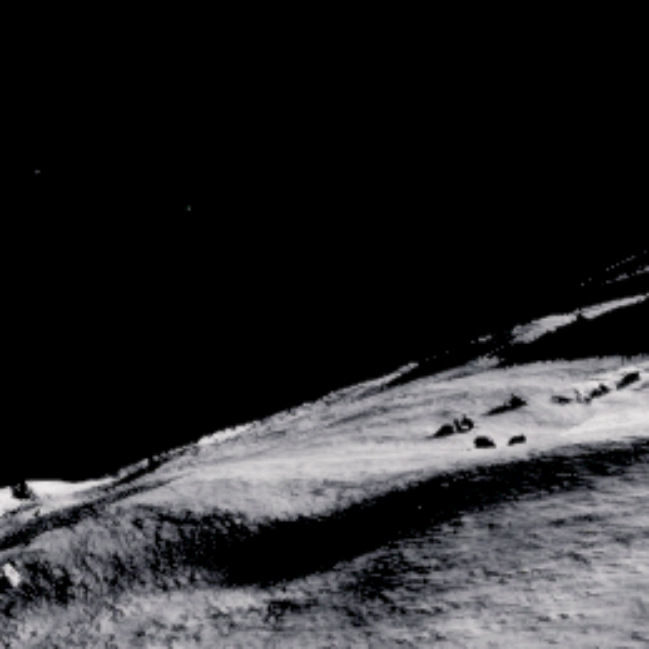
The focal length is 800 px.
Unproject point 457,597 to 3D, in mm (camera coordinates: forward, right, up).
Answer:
(51526, 7867, -17697)

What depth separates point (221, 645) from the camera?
5959 centimetres

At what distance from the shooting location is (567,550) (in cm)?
5522

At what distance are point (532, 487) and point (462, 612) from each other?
2777cm

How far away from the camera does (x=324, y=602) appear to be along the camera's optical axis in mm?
63002

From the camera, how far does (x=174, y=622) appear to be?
70.6 m

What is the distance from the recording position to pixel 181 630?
67549 millimetres

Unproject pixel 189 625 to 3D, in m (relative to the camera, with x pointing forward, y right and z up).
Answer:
(68.71, -12.28, -27.72)

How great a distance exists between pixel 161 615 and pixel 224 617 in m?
9.28

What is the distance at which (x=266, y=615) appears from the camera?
2569 inches

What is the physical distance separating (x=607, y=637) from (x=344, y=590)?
3092 cm

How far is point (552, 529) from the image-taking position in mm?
60761

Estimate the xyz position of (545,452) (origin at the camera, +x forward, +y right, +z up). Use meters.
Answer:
(82.33, 19.91, -13.34)

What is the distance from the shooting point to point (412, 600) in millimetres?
54553

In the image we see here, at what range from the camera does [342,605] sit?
198 ft
